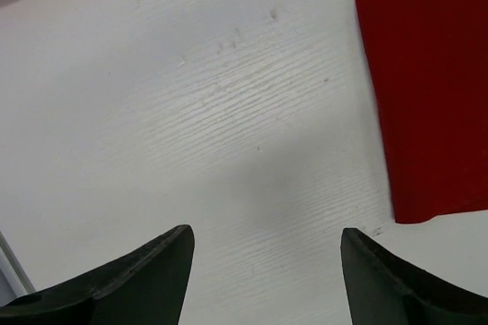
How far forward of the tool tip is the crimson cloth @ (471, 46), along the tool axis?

18.1 cm

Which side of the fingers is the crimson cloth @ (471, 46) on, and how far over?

15.2 cm to the right

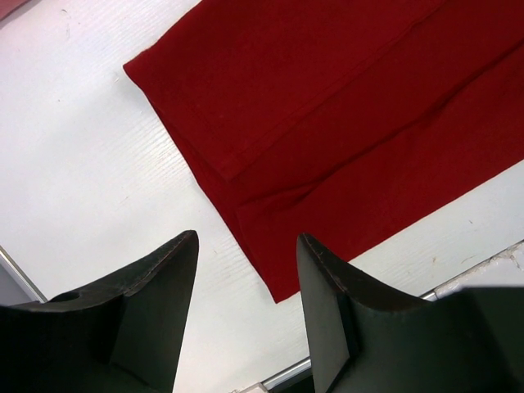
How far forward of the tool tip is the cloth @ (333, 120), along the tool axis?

14.6 cm

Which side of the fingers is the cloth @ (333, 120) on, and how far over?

6.9 cm to the right

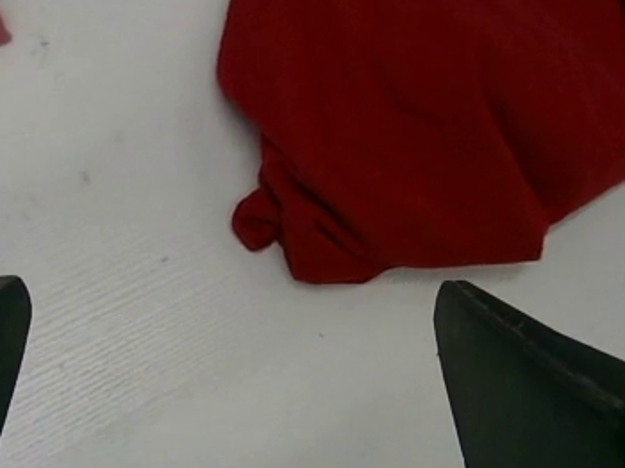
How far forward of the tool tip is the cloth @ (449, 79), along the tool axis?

20.4 cm

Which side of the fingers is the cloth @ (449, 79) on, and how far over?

10.5 cm to the right

